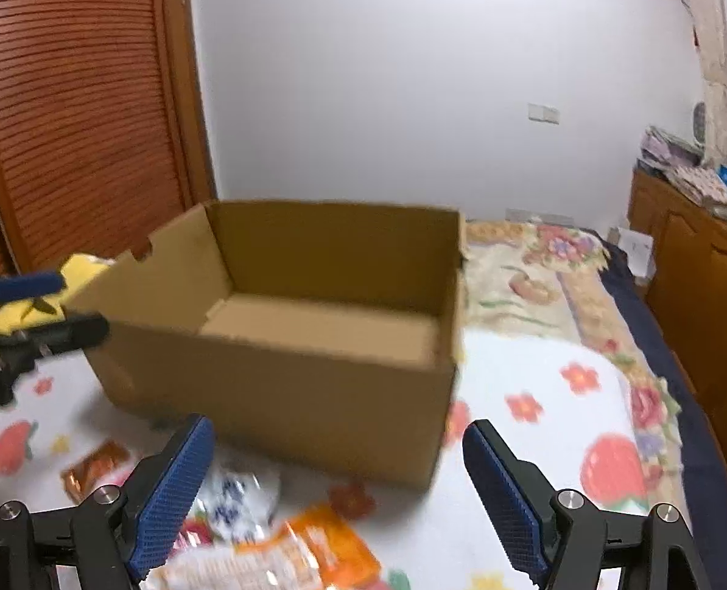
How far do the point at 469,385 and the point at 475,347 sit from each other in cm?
5.6

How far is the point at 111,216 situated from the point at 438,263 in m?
0.943

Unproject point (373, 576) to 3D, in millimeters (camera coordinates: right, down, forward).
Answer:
(9, 167, 177)

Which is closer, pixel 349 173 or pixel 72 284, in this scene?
pixel 72 284

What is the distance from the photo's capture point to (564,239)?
1.180 meters

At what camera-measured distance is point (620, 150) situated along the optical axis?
161.1cm

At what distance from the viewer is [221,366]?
0.672 ft

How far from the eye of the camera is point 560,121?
1.637m

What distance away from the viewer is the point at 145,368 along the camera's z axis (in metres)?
0.234

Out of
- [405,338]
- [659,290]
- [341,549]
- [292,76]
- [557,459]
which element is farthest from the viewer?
[292,76]

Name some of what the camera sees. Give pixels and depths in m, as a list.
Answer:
- long orange-and-white sachet (280, 573): 0.163 m

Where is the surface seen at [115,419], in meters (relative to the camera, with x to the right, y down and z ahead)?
(-0.233, 0.115, 0.283)

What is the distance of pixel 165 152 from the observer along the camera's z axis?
1.063 metres

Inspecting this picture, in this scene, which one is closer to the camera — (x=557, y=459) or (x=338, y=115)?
(x=557, y=459)

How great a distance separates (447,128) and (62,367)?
1.942 m

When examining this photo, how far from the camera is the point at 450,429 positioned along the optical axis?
0.923 feet

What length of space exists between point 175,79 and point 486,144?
1.516 m

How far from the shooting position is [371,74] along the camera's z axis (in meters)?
1.725
